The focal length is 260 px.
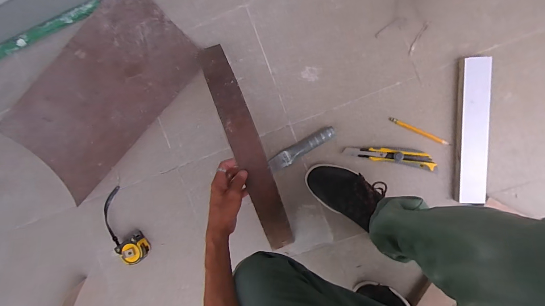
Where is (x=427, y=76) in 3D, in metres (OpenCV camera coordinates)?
(0.340, -0.167, 0.574)

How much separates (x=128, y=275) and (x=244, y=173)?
18.48 inches

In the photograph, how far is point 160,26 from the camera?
0.65 m

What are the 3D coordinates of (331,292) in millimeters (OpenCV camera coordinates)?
(104, 247, 464)

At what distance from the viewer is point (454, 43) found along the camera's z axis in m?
0.56

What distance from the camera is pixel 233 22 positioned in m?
0.63

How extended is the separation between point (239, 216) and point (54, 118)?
1.901 feet

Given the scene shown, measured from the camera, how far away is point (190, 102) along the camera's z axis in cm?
64.1

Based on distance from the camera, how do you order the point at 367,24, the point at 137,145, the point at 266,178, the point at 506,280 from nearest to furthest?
the point at 506,280 < the point at 266,178 < the point at 367,24 < the point at 137,145

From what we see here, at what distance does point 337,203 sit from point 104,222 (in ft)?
1.97

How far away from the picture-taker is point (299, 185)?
628 mm

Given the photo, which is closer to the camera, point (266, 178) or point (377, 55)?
point (266, 178)

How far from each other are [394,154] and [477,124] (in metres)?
0.18

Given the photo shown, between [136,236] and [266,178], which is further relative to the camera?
[136,236]

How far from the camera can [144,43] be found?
0.66m

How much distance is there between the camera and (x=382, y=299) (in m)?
0.59

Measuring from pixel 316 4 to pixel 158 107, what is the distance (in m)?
0.45

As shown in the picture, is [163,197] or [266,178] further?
[163,197]

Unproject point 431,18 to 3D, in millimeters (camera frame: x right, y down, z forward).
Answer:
(340, -288, 559)

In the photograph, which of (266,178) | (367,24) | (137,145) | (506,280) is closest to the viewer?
(506,280)

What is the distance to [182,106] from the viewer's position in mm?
636

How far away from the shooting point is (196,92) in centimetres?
64.3

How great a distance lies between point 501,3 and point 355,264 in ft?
2.13
